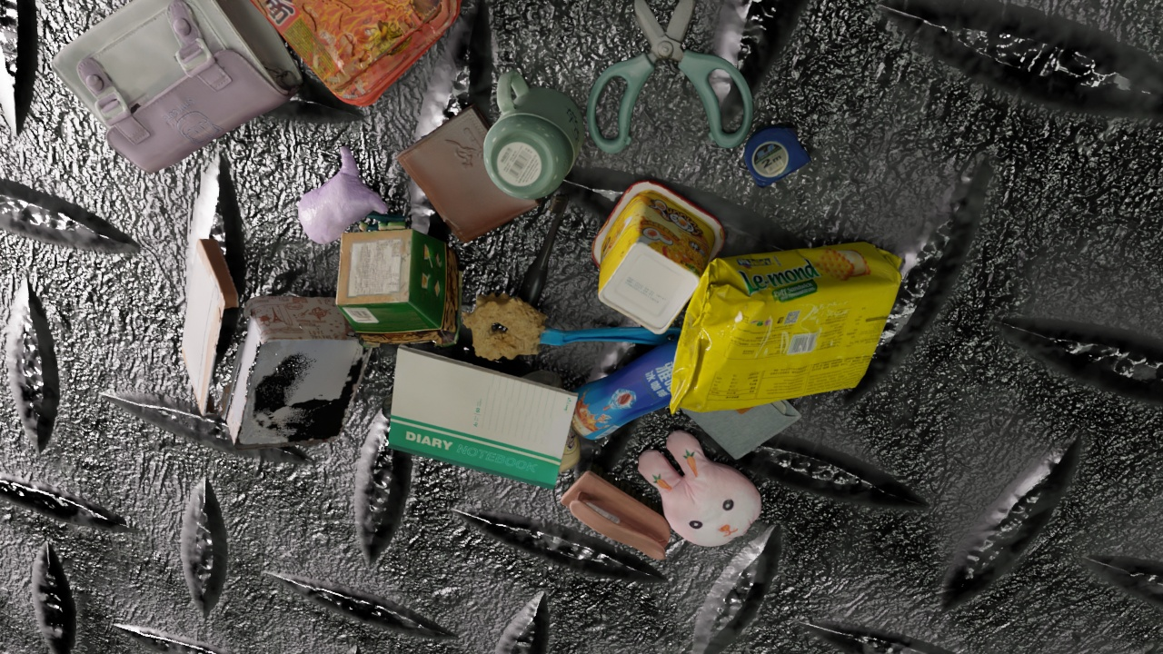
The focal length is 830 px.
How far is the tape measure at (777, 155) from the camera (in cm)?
80.8
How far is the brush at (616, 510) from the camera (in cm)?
104.3
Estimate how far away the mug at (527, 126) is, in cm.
79.3
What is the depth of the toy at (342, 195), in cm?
90.4
